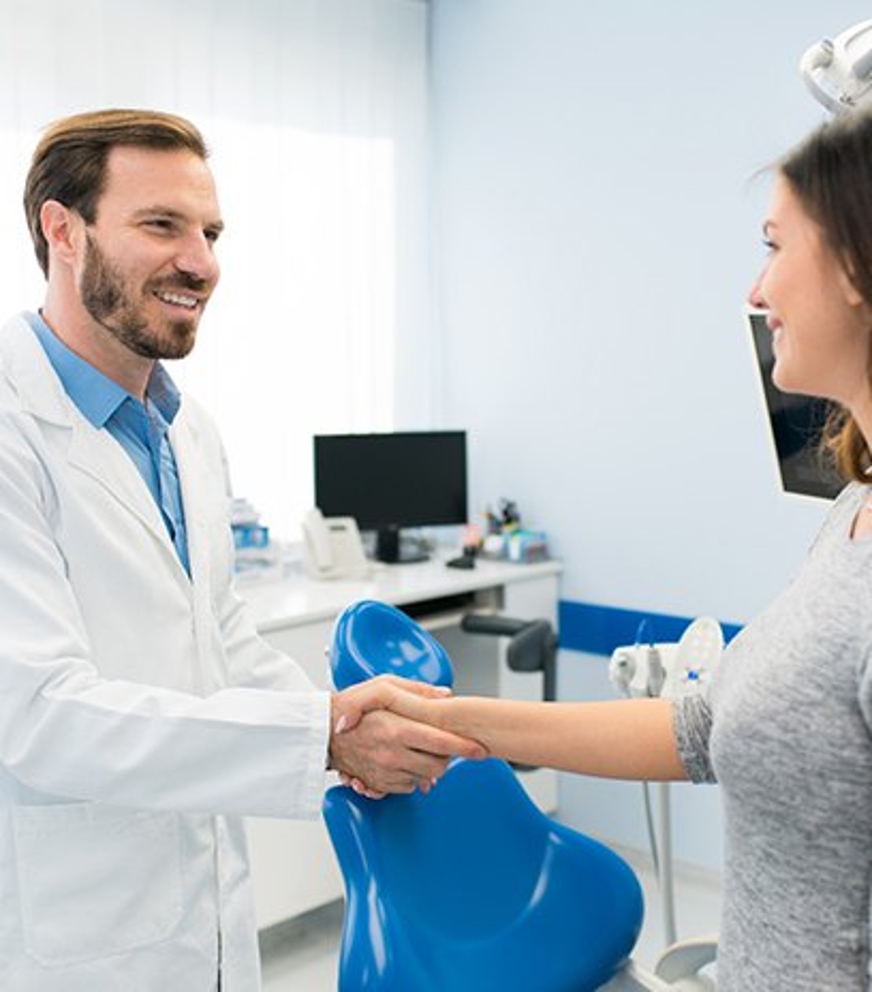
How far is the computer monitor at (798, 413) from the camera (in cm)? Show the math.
Edge pixels: (760, 311), (797, 496)
Real size ~ 32.5 cm
Size in pixels = sqrt((797 - 760)**2 + (496 - 311)**2) = 189 px
Focal length ~ 1190 px
Depth = focal length * real size / size in pixels = 1190 * 32.5 / 189 = 204.6 cm
